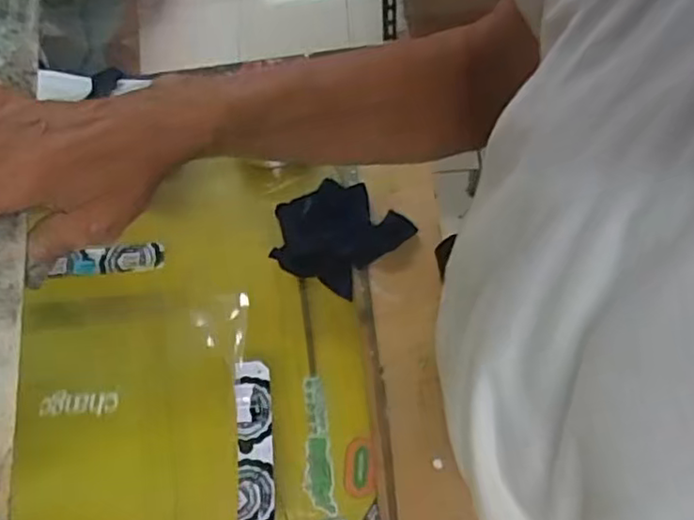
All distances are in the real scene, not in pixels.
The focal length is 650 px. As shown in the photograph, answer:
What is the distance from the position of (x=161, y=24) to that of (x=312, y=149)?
1.514 m

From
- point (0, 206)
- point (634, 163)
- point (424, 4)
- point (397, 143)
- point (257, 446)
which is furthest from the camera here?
point (424, 4)

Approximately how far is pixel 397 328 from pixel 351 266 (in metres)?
0.081

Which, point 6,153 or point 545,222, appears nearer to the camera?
point 545,222

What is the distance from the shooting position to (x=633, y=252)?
23.9 cm

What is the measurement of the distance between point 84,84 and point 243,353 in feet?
1.194

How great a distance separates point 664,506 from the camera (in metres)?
0.227

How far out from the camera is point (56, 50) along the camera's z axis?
1.372 m

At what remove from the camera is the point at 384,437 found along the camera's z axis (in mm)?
581

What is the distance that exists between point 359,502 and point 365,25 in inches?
57.99

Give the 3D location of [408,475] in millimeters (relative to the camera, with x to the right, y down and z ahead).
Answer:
(53, 190, 567)

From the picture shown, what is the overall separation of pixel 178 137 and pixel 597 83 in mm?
221

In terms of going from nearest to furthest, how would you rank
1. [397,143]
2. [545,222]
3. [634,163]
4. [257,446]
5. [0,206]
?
[634,163], [545,222], [0,206], [397,143], [257,446]

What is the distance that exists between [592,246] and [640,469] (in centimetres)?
8.5

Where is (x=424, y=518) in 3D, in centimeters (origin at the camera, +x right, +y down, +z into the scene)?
(6.5, 22.1, 54.9)

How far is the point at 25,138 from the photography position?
13.51 inches

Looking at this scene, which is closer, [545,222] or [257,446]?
[545,222]

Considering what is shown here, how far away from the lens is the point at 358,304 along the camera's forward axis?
2.078 feet

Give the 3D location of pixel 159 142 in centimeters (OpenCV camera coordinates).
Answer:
(-10.5, -6.6, 36.5)

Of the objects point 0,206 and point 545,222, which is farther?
point 0,206

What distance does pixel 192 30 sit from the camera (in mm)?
1814

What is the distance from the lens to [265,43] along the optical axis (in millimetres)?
1971

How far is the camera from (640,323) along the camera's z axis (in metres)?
0.234
